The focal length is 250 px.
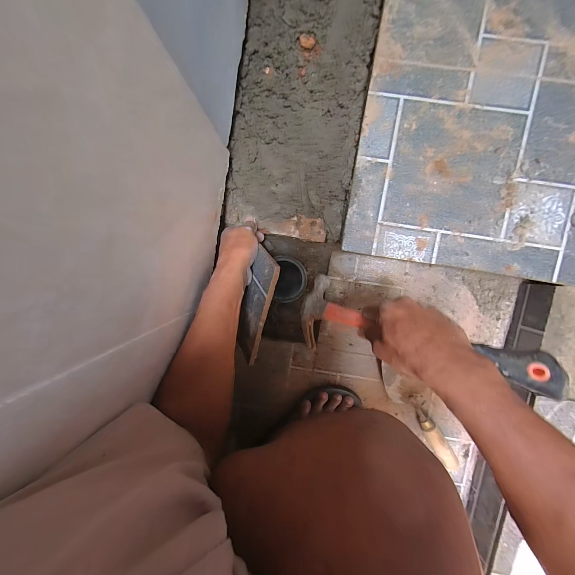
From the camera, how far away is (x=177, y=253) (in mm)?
293

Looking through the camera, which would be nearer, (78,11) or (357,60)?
(78,11)

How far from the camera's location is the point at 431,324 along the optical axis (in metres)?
0.295

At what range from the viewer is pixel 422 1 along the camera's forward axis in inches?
15.46

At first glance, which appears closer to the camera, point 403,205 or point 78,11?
point 78,11

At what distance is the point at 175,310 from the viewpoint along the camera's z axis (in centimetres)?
30.3

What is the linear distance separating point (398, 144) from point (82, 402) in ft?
1.685

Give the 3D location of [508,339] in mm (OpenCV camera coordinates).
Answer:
(445, 105, 504)

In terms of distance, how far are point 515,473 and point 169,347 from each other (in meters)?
0.364

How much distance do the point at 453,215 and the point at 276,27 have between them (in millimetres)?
434

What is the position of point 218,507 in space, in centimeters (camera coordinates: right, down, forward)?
(-6.5, 20.7, 23.6)

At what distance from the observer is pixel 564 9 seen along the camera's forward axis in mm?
382

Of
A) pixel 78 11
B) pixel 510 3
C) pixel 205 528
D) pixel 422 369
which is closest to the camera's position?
pixel 78 11

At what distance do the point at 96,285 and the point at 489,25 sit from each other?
0.642 meters

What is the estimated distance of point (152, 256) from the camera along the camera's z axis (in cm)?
24.3

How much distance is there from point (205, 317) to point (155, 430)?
142 mm

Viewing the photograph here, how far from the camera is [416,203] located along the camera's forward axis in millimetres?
418

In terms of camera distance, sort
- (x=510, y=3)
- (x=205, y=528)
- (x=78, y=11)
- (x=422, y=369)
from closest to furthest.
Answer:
(x=78, y=11) < (x=205, y=528) < (x=422, y=369) < (x=510, y=3)

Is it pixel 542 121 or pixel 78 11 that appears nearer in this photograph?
pixel 78 11

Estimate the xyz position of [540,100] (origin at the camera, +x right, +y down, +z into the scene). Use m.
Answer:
(0.399, -0.294, 0.395)

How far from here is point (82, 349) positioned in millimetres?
174

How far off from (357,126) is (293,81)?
0.134 meters

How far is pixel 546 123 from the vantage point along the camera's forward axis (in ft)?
1.299
